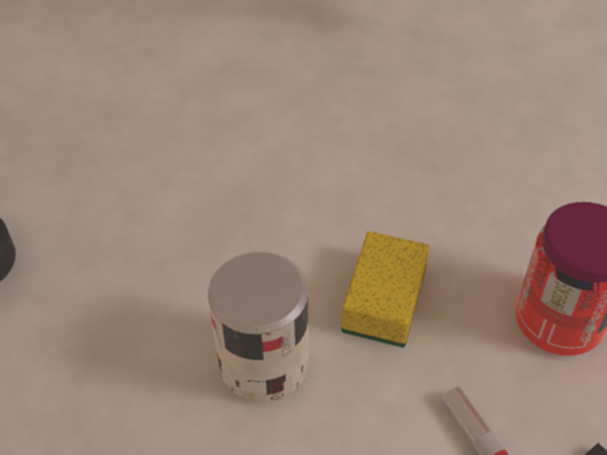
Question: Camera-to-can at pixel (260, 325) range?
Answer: Approx. 634mm

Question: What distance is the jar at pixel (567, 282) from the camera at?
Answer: Approx. 668mm

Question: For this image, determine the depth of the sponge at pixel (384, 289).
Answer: Approx. 739mm

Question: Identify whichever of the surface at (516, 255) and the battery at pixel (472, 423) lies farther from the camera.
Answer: The surface at (516, 255)

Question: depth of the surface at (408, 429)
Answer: Approx. 701mm

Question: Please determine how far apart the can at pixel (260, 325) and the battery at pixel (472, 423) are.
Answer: Approx. 187mm

